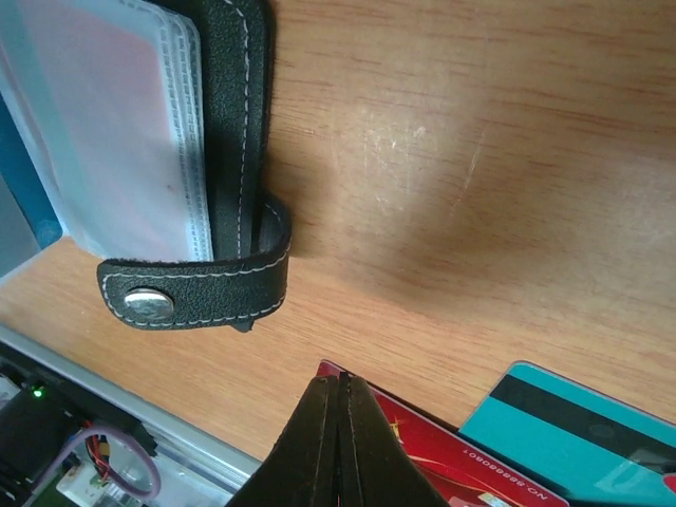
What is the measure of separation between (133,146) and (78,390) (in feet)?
1.117

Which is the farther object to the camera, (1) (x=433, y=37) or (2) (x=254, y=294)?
(2) (x=254, y=294)

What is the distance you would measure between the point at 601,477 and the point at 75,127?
0.160 meters

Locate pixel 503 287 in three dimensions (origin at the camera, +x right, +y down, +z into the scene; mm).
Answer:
(34, 8, 84)

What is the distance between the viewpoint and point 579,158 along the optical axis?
0.203 ft

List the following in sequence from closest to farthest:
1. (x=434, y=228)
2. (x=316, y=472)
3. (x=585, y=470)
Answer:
(x=316, y=472) → (x=434, y=228) → (x=585, y=470)

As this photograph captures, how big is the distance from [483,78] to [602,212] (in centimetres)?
2.9

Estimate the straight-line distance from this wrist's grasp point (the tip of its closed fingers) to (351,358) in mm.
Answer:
33

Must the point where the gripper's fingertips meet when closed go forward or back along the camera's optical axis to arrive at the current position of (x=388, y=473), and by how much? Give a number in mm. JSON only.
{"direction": "back", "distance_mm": 40}

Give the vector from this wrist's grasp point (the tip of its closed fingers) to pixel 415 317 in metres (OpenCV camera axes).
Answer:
(0.019, -0.017, 0.007)

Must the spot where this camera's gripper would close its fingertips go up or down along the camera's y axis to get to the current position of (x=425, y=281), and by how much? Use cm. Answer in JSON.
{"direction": "up", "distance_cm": 2.7}

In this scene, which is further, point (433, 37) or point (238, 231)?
point (238, 231)

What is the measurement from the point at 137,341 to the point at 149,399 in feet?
0.305

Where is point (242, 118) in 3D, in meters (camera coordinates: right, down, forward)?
(-0.018, -0.025, 0.080)

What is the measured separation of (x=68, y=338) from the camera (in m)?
0.276

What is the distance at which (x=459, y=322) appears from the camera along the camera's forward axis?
0.317 ft

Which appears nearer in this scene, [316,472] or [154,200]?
[316,472]

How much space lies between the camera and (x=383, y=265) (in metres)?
0.096

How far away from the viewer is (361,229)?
9.1 cm

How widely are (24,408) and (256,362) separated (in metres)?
0.307

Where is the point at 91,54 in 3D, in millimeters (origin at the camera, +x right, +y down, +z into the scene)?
(-46, -37, 78)

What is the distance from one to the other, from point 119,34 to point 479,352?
0.328 feet

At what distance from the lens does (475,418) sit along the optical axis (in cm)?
11.9

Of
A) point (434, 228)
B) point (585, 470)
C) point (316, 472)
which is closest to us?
point (316, 472)

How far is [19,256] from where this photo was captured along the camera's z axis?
0.126 meters

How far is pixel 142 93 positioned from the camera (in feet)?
0.260

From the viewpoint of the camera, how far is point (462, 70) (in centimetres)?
6.1
